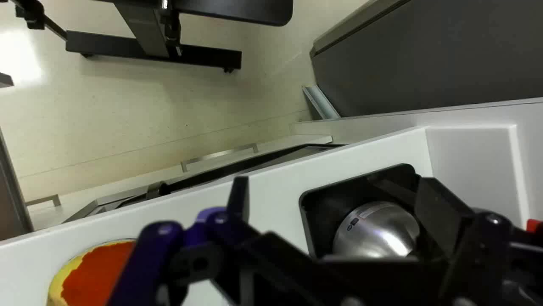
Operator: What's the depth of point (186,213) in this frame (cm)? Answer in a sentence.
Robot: The estimated depth of point (186,213) from the camera is 46.4 centimeters.
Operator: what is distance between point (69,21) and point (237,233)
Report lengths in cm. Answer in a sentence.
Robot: The actual distance between point (69,21) and point (237,233) is close to 134.2 centimeters.
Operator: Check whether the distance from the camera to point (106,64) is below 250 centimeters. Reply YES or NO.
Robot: YES
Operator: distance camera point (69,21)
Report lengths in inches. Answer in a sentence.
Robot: The distance from the camera to point (69,21) is 44.1 inches.
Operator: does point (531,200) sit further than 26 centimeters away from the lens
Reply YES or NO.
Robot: YES
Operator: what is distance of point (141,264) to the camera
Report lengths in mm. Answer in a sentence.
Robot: Point (141,264) sits 91 millimeters from the camera.
